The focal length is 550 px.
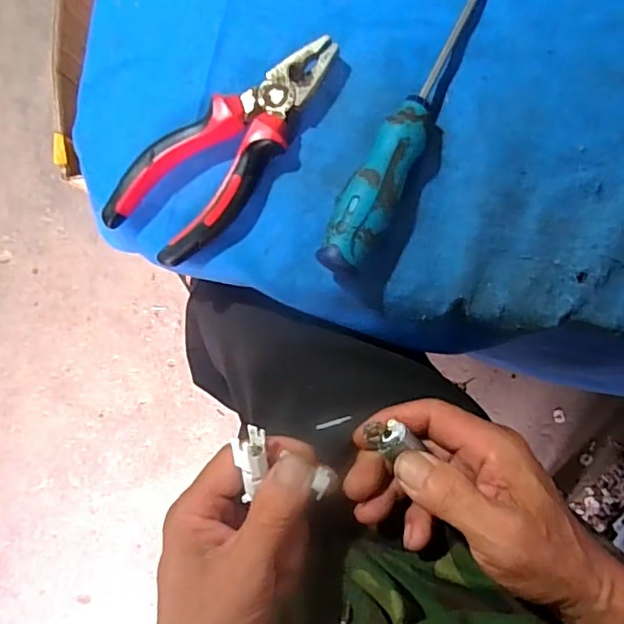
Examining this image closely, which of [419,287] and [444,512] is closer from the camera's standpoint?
[444,512]

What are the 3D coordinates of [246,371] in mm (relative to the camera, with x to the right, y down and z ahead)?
(-41, 38, 362)

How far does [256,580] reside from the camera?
273 mm

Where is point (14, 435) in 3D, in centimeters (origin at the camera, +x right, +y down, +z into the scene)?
(-51.3, 21.6, 101.5)

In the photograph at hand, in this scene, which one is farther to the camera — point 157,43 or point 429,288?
point 157,43

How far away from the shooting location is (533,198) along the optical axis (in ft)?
1.032

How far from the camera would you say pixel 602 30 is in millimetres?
323

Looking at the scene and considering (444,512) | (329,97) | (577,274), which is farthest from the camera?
(329,97)

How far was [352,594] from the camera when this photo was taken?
330 mm

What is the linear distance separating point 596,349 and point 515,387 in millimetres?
588

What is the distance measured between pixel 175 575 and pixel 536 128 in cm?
31.7

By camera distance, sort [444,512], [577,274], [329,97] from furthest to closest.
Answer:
[329,97]
[577,274]
[444,512]

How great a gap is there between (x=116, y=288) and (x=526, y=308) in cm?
83.1

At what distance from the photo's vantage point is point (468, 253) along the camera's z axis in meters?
0.313

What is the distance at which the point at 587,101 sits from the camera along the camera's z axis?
12.57 inches

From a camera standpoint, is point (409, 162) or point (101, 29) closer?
point (409, 162)

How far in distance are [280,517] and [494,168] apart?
0.752 ft

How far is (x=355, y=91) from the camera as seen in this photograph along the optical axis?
331 millimetres

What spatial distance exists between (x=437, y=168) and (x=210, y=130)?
0.439ft

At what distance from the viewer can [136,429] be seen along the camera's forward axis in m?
1.000

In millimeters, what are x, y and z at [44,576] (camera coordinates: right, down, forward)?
(-454, 454, 992)

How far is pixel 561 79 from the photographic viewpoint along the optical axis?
32.2 centimetres

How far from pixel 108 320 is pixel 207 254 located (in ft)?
2.402
